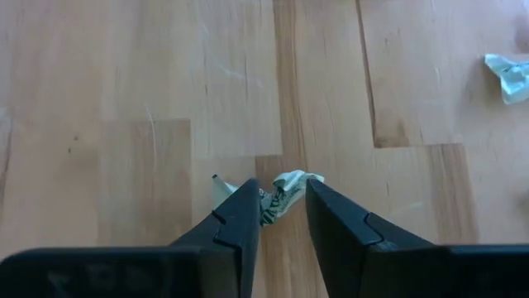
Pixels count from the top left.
What is the depth gap between the gripper fingertips and the stray wrapper near (289, 183), along the approach direction only? No need to be exact.

Around 8 mm forward.

